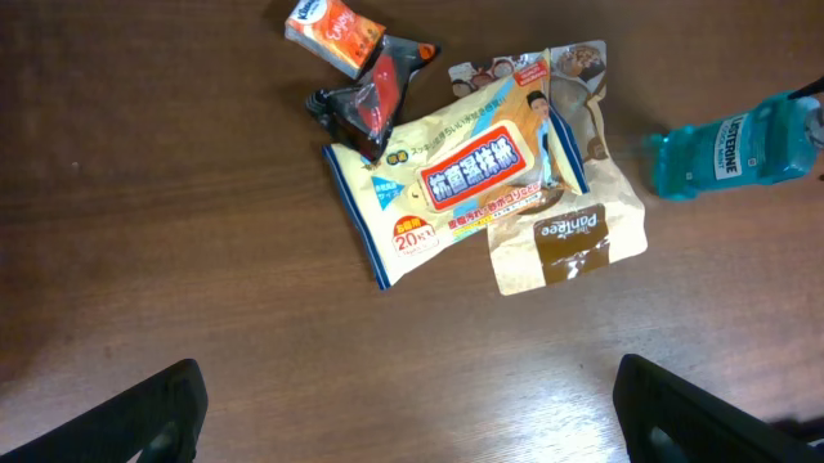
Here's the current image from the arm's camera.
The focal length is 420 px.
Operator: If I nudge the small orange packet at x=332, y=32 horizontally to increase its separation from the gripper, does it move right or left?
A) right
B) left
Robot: B) left
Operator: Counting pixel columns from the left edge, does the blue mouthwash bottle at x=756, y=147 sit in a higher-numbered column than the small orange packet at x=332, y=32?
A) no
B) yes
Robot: B) yes
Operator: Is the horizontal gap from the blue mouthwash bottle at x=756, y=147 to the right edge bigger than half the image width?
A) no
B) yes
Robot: A) no
